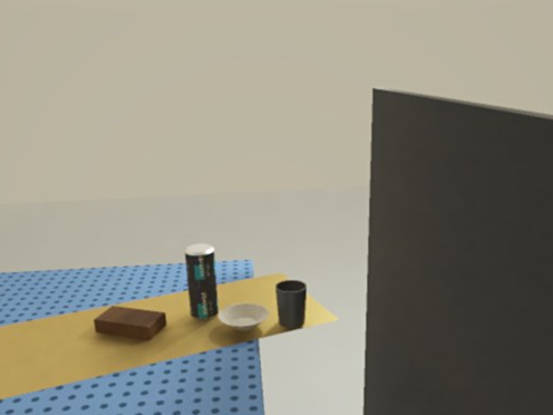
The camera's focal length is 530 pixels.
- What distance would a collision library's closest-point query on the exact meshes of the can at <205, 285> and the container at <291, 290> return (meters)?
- about 0.11 meters
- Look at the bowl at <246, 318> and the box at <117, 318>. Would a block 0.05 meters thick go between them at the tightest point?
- yes
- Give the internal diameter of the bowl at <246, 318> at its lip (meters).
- about 0.09 meters
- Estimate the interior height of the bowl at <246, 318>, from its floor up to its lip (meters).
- about 0.02 meters
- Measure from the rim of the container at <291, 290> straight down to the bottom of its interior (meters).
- about 0.06 meters
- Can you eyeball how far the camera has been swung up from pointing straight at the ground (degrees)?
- about 75 degrees
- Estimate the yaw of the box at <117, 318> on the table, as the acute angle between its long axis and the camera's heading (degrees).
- about 72 degrees
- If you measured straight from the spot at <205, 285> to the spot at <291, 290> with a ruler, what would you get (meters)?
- about 0.16 meters
